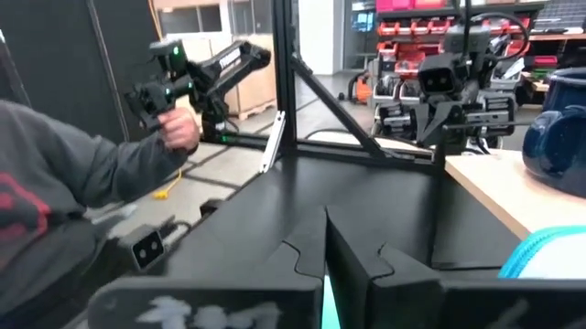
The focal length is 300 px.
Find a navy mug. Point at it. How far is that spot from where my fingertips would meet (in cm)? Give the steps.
Where the fingertips would meet: at (323, 215), depth: about 10.9 cm
Navy mug: at (554, 143), depth: about 22.8 cm
Forward = object depth - fingertip depth = 22.8 - 10.9 = 11.9 cm
Right of the fingertips: about 19.2 cm
Down from the fingertips: about -3.6 cm
Total distance = sqrt(forward^2 + right^2 + down^2) = sqrt(11.9^2 + 19.2^2 + (-3.6)^2) = 22.9 cm
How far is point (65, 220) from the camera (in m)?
0.721
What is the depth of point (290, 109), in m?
0.700
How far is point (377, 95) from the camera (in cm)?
218.5
